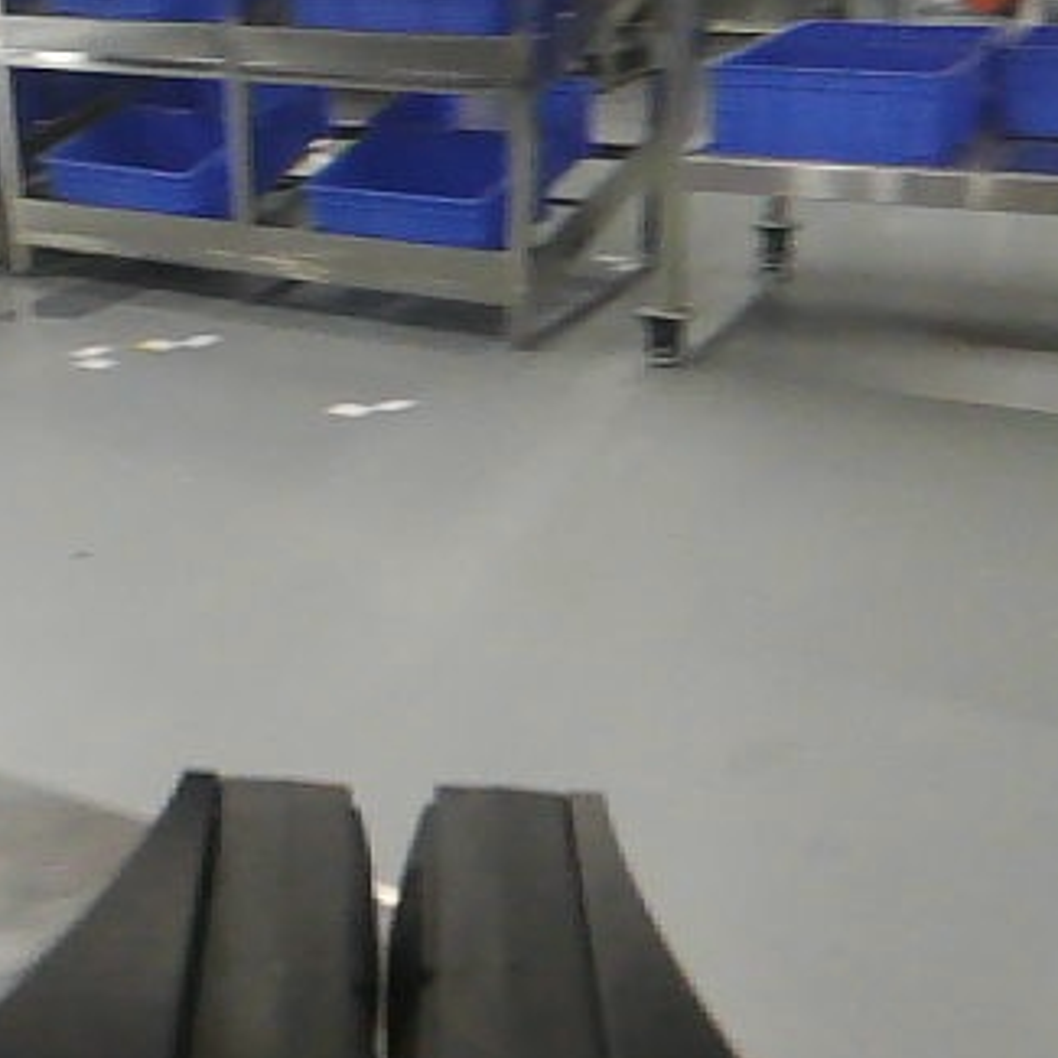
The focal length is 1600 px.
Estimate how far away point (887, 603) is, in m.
2.016
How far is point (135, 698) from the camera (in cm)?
187.3
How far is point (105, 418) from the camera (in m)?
2.661
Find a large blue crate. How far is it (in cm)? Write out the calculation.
Pixel: (831, 89)
Edge pixels: (713, 86), (983, 97)
Size in pixels = √((983 - 713)² + (97 - 86)²) = 270 px
Real size ≈ 43.8 cm
Depth = focal length · real size / size in pixels = 1600 · 43.8 / 270 = 259.6 cm
